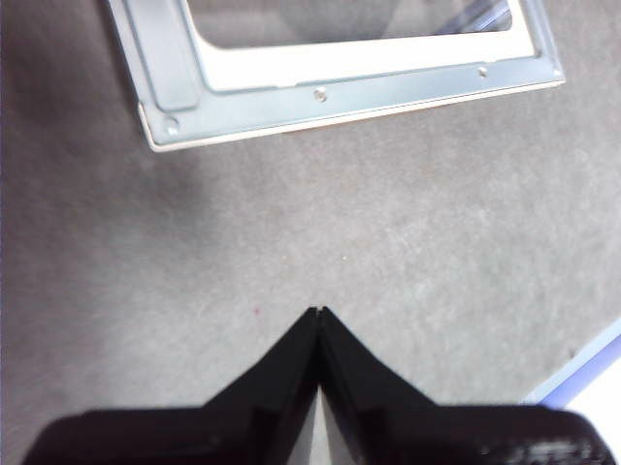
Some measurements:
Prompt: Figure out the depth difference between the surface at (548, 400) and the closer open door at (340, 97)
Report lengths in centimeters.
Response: 13.4

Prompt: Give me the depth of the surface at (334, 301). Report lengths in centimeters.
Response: 26.3

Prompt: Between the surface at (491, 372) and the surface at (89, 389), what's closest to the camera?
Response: surface at (89, 389)

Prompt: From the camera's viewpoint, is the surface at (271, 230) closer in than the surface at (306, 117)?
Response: no

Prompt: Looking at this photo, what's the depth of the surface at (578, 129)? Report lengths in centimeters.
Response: 40.0

